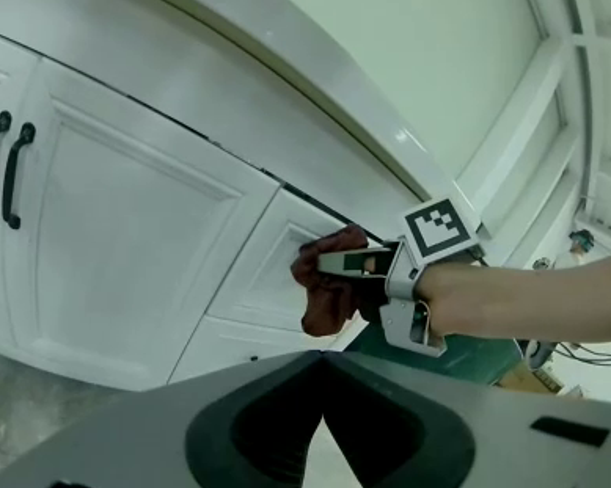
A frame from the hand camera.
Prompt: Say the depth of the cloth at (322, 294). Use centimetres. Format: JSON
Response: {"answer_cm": 30.6}

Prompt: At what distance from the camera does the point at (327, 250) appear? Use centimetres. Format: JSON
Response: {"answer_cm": 31.4}

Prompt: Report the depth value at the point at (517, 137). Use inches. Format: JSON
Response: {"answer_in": 41.4}

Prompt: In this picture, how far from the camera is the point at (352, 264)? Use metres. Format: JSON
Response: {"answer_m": 0.280}

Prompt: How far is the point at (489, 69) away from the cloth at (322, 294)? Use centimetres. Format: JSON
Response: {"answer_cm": 156.9}

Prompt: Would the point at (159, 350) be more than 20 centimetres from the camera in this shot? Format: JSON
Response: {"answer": true}

